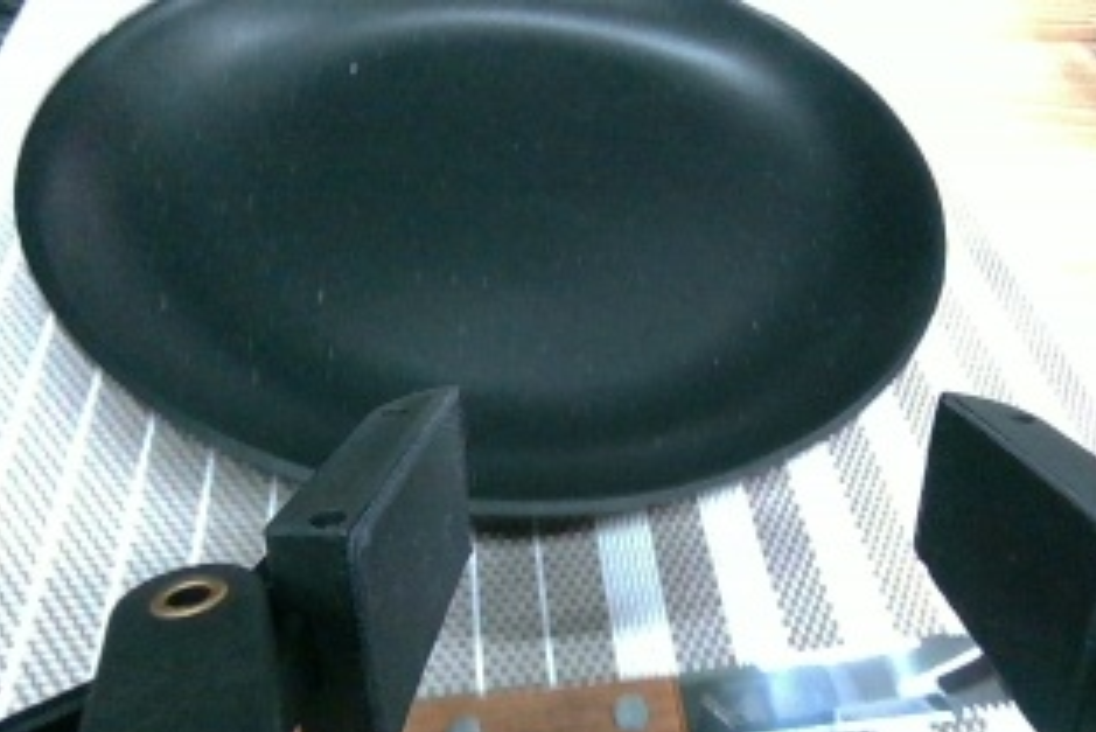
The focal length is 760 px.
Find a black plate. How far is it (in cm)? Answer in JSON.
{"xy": [572, 204], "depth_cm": 20.9}
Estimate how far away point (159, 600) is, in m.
0.067
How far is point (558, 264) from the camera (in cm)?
19.5
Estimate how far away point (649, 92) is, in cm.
23.9
